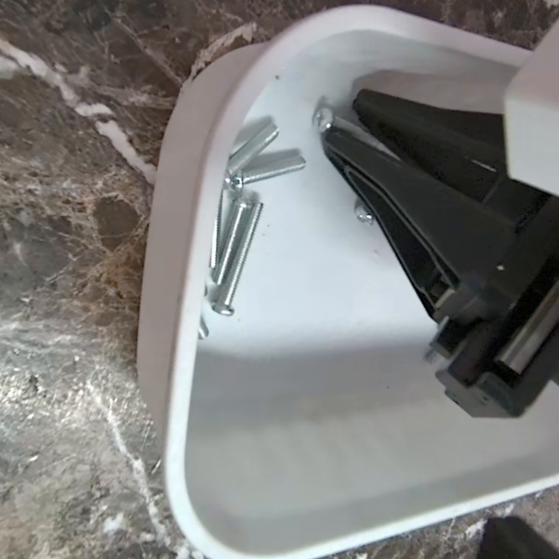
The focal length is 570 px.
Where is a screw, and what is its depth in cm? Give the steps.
Position in the image: (248, 211)
Edge pixels: (219, 313), (251, 199)
Apparent size = √((251 - 219)² + (313 - 199)²) = 118 px
Real size ≈ 4.4 cm
Depth = focal length · real size / apparent size = 570 · 4.4 / 118 = 21.3 cm
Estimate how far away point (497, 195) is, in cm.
18.1
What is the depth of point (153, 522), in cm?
23.8
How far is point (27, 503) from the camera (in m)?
0.21
